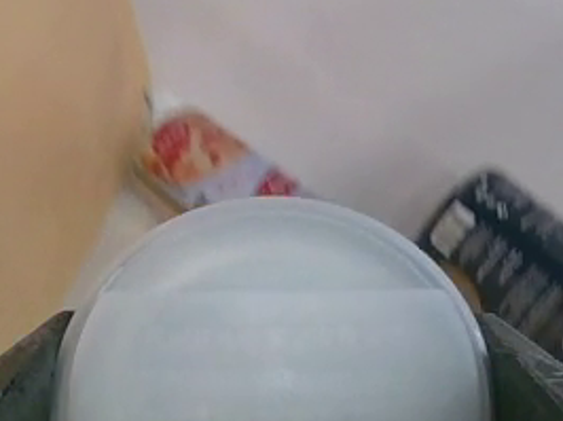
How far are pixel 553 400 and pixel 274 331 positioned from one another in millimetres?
41

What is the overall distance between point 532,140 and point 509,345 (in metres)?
0.440

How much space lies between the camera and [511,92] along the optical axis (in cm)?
56.5

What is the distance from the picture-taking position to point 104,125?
1.592 feet

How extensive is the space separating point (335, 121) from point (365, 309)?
0.441 m

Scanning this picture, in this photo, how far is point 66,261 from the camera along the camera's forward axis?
1.552 feet

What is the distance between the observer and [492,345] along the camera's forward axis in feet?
0.412

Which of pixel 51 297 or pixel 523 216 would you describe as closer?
pixel 523 216

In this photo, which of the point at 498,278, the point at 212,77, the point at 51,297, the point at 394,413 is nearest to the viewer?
the point at 394,413

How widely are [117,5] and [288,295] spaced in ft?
1.245

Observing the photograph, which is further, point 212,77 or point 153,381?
point 212,77

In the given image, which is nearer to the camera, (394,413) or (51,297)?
(394,413)

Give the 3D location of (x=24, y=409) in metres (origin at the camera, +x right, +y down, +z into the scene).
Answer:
(-0.033, 0.026, 0.105)

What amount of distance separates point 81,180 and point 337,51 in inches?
8.73

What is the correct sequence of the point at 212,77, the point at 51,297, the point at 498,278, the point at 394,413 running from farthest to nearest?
the point at 212,77 → the point at 51,297 → the point at 498,278 → the point at 394,413

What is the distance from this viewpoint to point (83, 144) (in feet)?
1.526

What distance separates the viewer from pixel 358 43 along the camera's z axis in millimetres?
602

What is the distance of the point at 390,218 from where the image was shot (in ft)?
1.663

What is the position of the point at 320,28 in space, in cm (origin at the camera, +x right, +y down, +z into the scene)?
(2.9, -13.5, 61.4)

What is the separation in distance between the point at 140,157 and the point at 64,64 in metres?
0.075

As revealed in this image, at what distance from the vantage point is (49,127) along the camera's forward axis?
424 mm

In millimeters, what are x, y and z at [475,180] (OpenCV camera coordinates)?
(101, -15, 431)

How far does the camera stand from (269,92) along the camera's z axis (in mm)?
578
